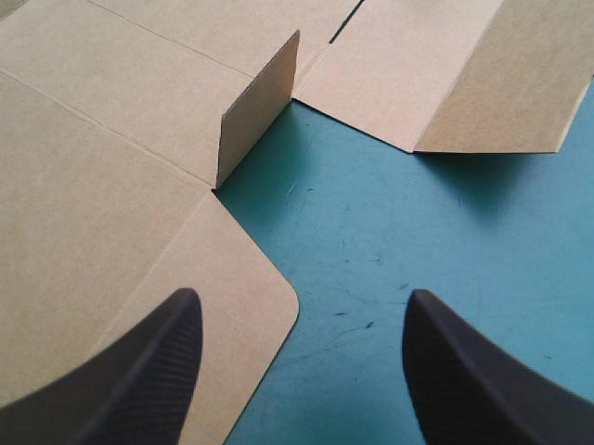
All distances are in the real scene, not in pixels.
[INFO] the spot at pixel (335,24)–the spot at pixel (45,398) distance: 14.7 in
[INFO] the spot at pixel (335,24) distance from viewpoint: 15.3 in
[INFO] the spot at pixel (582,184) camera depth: 12.2 in
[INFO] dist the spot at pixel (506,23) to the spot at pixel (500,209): 6.4 in
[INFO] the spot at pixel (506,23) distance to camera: 14.5 in
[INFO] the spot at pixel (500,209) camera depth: 12.1 in
